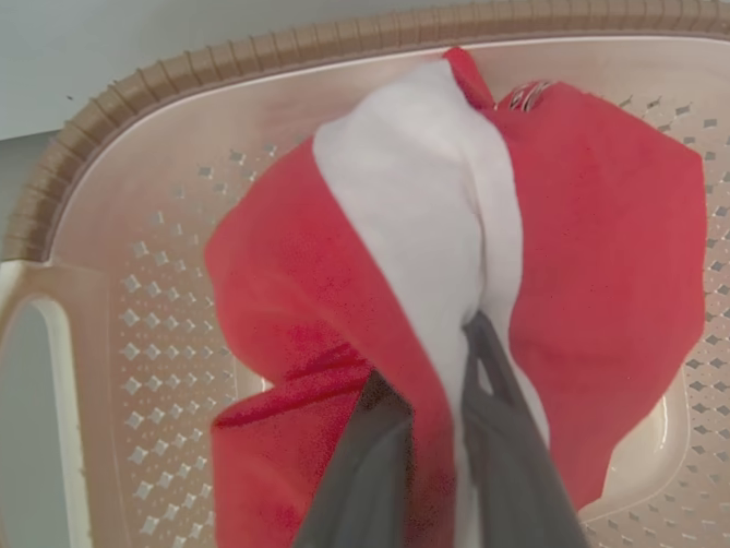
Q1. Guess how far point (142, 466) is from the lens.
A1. I'd say 9 inches.

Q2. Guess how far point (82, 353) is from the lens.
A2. I'd say 8 inches.

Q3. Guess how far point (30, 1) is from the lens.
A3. I'd say 9 inches.

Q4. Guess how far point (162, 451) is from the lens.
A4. I'd say 9 inches.

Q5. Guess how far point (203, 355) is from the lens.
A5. I'd say 11 inches.

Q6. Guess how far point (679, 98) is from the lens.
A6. I'd say 8 inches.

